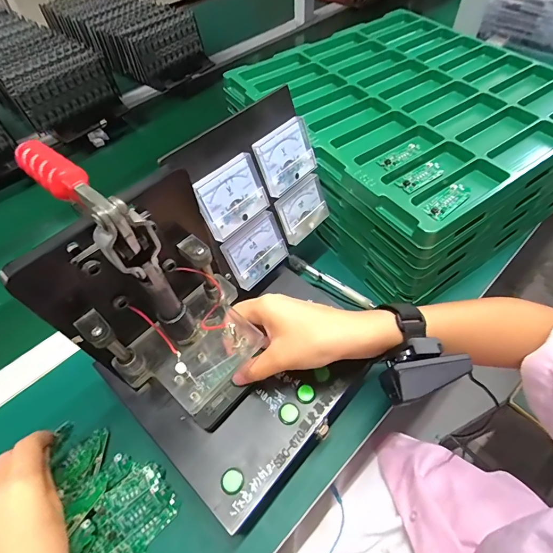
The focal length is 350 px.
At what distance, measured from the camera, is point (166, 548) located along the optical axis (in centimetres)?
31.7

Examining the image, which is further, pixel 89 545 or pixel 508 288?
pixel 508 288

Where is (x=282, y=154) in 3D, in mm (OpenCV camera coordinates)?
(6, -123, 353)

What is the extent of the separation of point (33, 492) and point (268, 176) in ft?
1.012

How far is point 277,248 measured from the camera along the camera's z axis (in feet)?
1.239

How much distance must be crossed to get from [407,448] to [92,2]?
1.127 meters

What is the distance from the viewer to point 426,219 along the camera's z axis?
32.7 centimetres

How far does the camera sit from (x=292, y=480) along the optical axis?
0.349m

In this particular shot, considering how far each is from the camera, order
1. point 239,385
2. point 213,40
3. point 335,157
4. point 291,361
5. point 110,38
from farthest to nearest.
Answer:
point 213,40 > point 110,38 > point 335,157 > point 239,385 > point 291,361

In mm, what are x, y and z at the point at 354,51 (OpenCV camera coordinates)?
(138, -396, 605)

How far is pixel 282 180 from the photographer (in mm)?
354

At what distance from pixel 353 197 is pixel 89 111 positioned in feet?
1.917

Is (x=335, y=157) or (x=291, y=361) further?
(x=335, y=157)

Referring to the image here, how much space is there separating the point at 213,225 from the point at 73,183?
14.1 cm

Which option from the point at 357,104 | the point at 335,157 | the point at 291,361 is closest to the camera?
the point at 291,361

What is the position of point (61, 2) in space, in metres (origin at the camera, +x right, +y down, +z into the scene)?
(-0.506, -0.648, 0.829)

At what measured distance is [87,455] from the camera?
35.2 cm

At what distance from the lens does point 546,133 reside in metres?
0.405

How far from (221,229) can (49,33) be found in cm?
73.7

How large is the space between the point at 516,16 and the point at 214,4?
87.1 cm

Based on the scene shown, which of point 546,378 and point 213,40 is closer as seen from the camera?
point 546,378

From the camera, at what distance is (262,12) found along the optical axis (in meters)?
1.059

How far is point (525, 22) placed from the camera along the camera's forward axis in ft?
2.488
